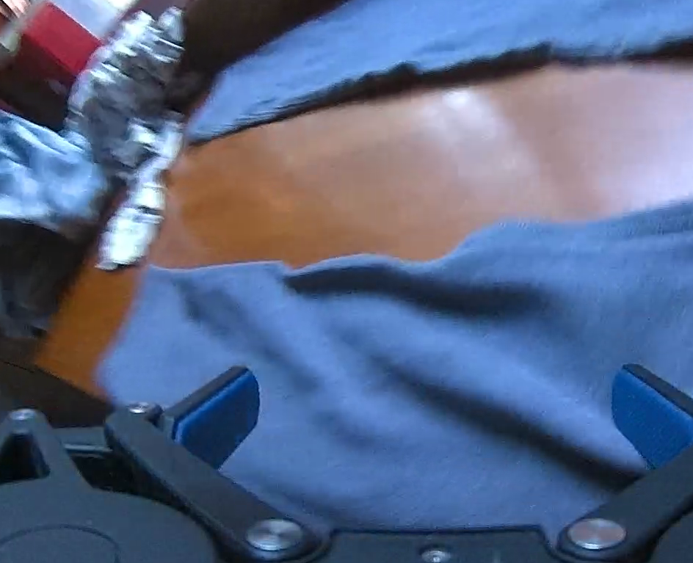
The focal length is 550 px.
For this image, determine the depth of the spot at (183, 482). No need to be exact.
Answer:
8 cm.
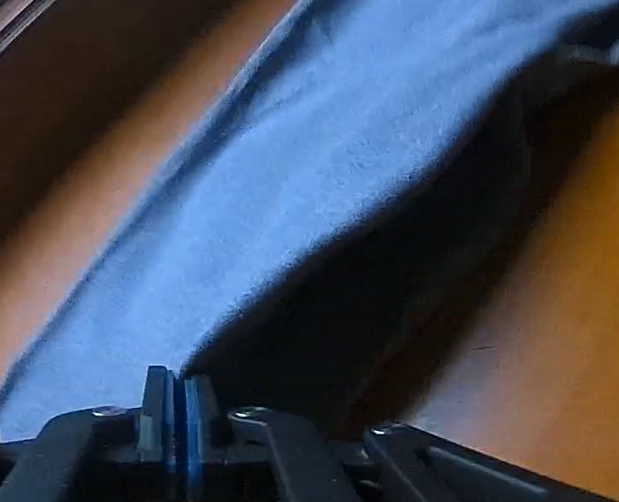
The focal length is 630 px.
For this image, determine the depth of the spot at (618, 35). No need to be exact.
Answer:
24 cm.
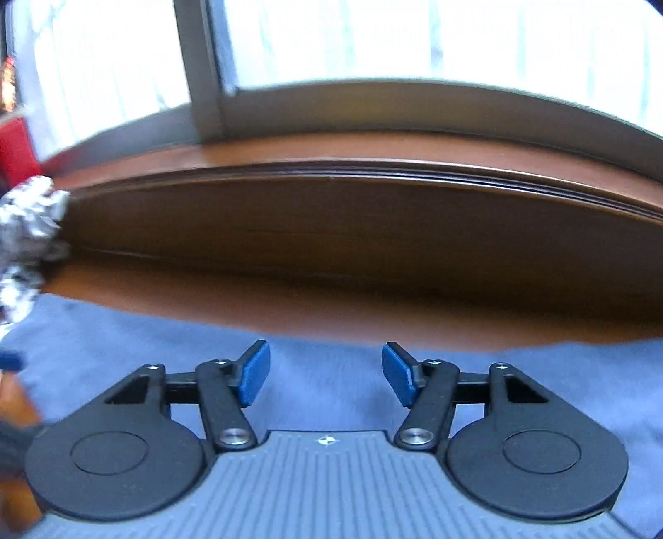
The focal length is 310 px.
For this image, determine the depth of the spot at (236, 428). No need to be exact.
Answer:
6 cm.
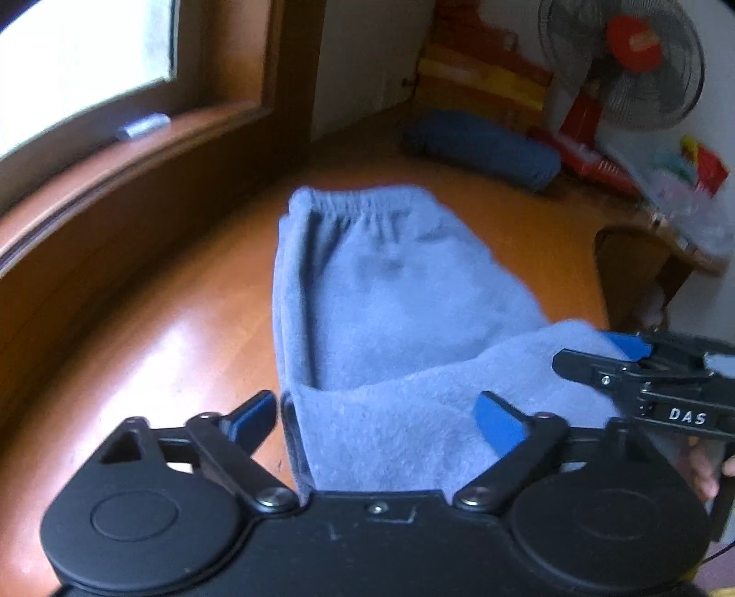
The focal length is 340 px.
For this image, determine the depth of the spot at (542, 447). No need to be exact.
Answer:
8 cm.
